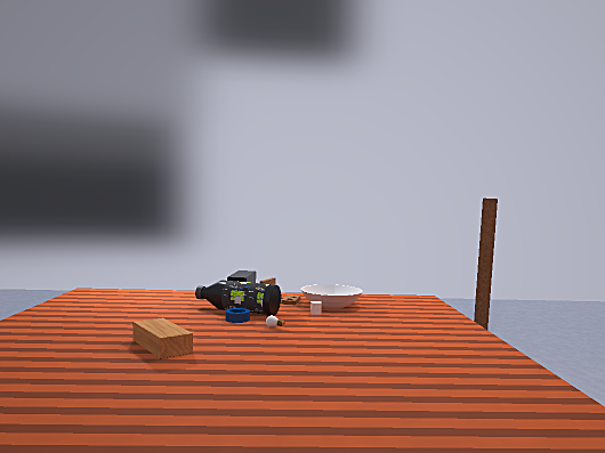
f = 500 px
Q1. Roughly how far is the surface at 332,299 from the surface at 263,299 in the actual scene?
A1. around 163 mm

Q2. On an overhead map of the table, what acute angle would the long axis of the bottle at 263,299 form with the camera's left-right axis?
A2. around 20 degrees

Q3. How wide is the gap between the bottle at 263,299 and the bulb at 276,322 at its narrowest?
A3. around 66 mm

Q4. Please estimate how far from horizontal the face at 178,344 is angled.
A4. around 90 degrees

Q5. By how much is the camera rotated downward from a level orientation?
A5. around 3 degrees

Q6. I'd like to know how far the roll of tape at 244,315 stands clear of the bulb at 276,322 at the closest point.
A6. around 53 mm

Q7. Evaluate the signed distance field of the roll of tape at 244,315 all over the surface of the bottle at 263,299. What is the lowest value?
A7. around 19 mm

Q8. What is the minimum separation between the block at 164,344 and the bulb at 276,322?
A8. around 182 mm

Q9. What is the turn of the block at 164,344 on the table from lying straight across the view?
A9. around 53 degrees

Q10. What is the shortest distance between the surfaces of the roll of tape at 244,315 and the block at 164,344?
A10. around 148 mm

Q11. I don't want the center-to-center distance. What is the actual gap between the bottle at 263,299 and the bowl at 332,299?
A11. around 67 mm

